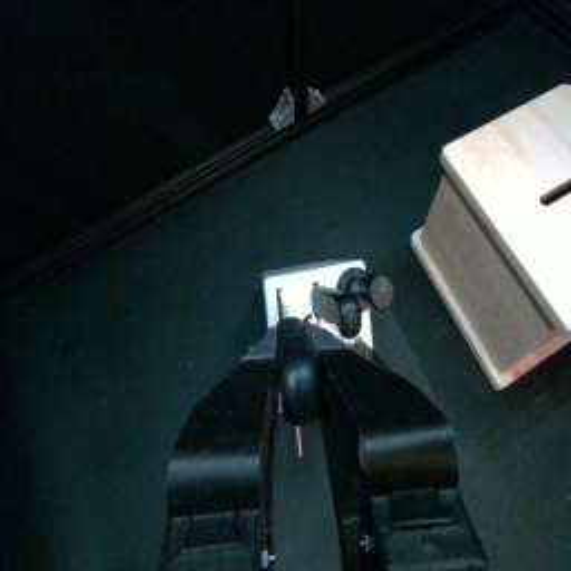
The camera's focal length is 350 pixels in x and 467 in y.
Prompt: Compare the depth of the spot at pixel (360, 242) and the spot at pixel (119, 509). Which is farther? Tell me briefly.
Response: Probably the spot at pixel (360, 242).

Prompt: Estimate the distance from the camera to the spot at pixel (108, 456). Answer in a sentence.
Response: I'd estimate 13.5 inches.

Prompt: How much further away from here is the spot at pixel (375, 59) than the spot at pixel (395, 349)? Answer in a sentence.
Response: My estimate is 6.1 inches.

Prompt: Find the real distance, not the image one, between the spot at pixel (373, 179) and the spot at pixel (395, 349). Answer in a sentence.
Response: My estimate is 7.0 inches.

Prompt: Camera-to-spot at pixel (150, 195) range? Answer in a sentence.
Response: It's roughly 17.7 inches from the lens.

